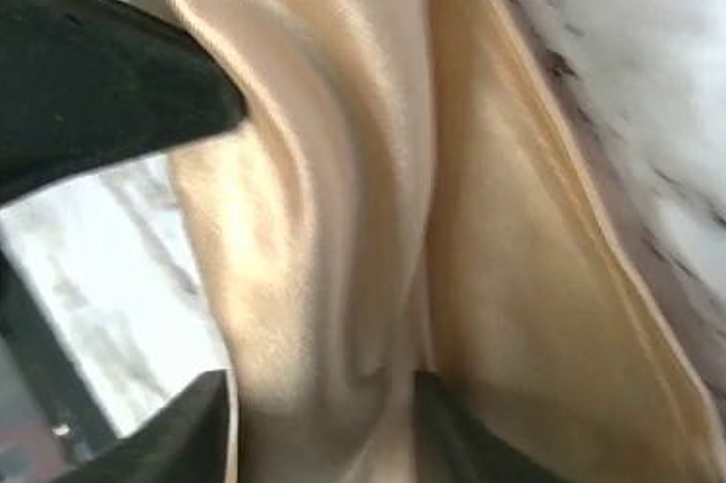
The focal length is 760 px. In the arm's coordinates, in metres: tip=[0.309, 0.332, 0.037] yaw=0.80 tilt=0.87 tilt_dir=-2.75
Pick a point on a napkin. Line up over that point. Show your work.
Napkin: pixel (307, 169)
Going straight down, the gripper lands at: (380, 352)
Error right in the image ≈ 0.010 m (measured in the arm's xy plane; from this camera angle, the point appears left of the landing spot)
Error up in the image ≈ 0.051 m
Image right, in the arm's axes = (cos(yaw), sin(yaw)) = (cos(0.80), sin(0.80)) = (0.697, 0.717)
Image up, in the arm's axes = (-sin(yaw), cos(yaw)) = (-0.717, 0.697)
Move = error right × image right + error up × image up = 0.010 × (0.697, 0.717) + 0.051 × (-0.717, 0.697) = (-0.030, 0.043) m
Target = tip + move = (0.309, 0.332) + (-0.030, 0.043) = (0.279, 0.375) m
Length of the move = √((-0.030)² + 0.043²) = 0.052 m
Lined up before moving (within 0.02 m)? 0.052 ≥ 0.02, so no
